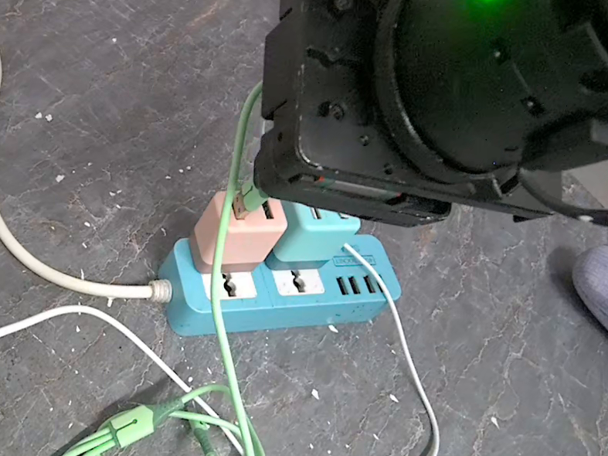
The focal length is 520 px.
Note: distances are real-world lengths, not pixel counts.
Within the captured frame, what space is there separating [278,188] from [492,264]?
1.194 feet

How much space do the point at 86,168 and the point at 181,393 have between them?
163 mm

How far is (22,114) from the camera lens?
0.342 meters

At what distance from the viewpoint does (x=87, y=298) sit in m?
0.294

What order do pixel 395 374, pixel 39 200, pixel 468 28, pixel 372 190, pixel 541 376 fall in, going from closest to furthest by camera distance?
pixel 468 28
pixel 372 190
pixel 39 200
pixel 395 374
pixel 541 376

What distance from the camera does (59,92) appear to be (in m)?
0.369

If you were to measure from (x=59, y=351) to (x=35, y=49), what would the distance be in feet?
0.787

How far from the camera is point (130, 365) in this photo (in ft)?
0.938

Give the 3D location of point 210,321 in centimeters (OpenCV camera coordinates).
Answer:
(-5.6, 5.2, 31.1)

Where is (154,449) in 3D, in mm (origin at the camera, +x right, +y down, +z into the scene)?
(-80, 114, 268)

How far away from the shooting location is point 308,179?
16.9 cm

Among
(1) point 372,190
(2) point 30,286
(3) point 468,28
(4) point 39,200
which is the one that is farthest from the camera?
(4) point 39,200

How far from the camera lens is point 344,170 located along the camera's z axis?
0.544 feet

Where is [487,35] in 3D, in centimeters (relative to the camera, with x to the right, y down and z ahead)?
(3.8, -4.0, 14.5)

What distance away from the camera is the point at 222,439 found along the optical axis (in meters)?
0.294

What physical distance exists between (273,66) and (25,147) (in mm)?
233

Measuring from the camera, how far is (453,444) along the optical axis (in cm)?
38.0

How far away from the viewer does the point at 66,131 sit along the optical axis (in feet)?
1.161

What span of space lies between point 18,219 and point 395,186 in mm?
234

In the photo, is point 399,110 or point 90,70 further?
point 90,70

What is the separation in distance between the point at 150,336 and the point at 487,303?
11.15 inches

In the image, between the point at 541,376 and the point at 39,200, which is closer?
the point at 39,200
